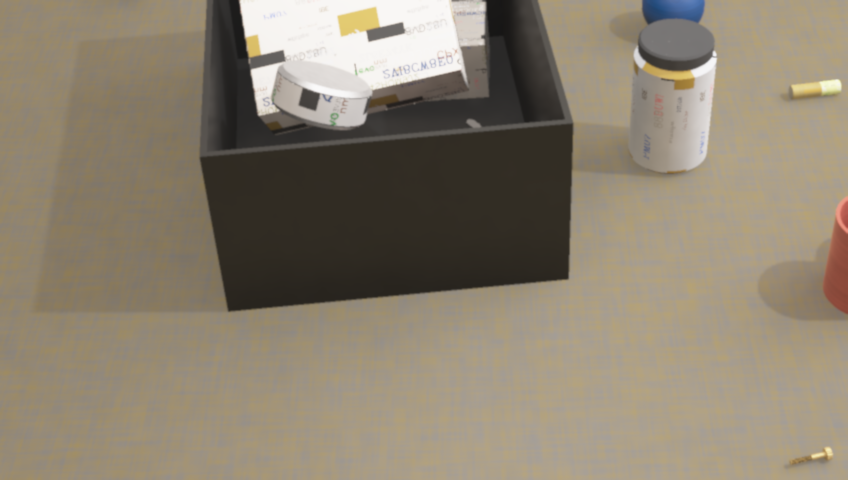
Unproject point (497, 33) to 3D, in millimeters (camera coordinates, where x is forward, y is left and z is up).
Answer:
(1550, -80, 224)

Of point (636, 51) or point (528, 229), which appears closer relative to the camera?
point (528, 229)

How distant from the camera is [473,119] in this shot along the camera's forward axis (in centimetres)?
143.9

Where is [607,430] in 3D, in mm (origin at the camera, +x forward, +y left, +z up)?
(1122, -144, -150)

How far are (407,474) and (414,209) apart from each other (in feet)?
0.738

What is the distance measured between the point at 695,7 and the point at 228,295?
1.978 feet

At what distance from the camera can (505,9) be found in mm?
1506

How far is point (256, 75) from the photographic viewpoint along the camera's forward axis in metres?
1.311

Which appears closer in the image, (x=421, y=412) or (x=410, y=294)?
(x=421, y=412)

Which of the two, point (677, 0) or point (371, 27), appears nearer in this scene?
point (371, 27)

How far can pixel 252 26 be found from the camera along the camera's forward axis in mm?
1323

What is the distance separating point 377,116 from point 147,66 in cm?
27.6

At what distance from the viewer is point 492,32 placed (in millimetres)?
1549

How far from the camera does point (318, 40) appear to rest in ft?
4.298

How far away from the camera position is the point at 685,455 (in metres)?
1.100

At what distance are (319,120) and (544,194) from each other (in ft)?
0.660

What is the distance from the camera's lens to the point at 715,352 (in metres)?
1.182
